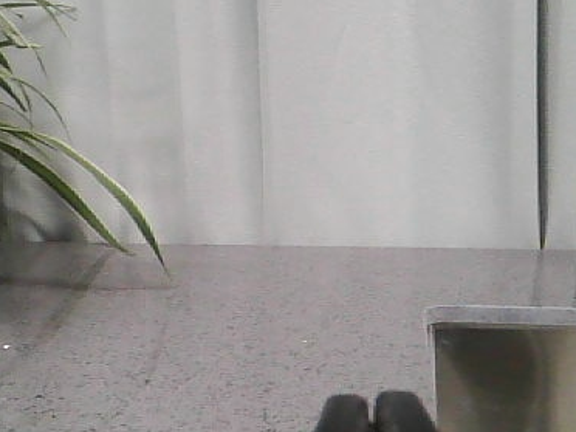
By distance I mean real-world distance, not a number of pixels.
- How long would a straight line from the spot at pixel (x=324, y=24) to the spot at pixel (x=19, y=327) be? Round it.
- 38 cm
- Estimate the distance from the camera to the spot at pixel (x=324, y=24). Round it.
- 72 cm
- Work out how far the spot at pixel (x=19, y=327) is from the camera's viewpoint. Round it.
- 57 cm
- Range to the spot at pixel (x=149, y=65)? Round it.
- 77 cm
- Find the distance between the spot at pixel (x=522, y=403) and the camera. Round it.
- 59 cm
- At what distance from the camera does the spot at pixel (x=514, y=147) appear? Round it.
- 72 cm
